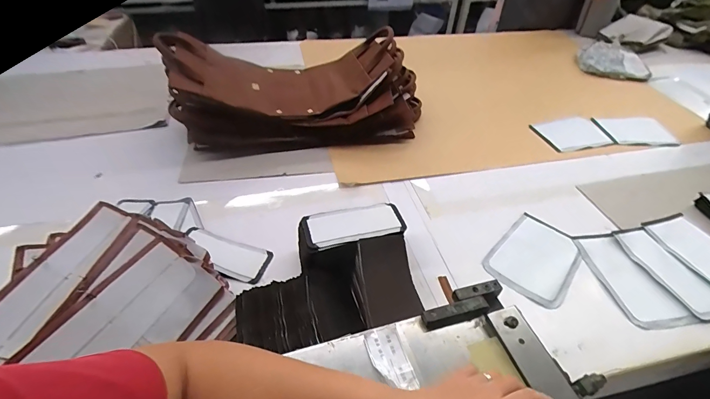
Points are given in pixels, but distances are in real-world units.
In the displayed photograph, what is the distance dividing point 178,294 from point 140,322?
0.059 metres

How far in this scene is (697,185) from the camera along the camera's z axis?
778 mm

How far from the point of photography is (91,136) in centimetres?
87.2

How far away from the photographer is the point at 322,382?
0.305 m

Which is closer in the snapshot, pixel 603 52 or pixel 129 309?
pixel 129 309

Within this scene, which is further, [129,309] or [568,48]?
[568,48]

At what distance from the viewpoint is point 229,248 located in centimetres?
64.7

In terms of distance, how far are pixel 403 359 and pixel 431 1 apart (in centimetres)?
227.8

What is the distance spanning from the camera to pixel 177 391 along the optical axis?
0.973 feet

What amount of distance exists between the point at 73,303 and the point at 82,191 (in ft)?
1.621

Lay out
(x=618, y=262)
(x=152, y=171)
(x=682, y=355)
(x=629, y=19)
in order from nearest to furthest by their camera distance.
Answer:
(x=682, y=355) < (x=618, y=262) < (x=152, y=171) < (x=629, y=19)

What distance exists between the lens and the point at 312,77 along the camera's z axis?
0.889 meters

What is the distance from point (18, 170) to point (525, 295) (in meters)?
1.094

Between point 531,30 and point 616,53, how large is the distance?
33.7 centimetres

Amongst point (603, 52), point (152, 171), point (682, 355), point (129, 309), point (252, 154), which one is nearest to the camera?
point (129, 309)

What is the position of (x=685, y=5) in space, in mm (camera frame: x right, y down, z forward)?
(1264, -742, 1350)

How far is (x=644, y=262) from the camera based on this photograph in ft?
2.083

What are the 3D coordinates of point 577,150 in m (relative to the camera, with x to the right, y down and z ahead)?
(0.559, -0.123, 0.887)

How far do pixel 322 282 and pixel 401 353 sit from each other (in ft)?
0.687

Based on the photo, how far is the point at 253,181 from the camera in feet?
2.664

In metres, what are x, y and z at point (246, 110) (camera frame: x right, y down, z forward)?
(-0.261, -0.213, 0.847)

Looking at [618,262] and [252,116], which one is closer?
[618,262]

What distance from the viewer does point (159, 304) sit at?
47.3cm
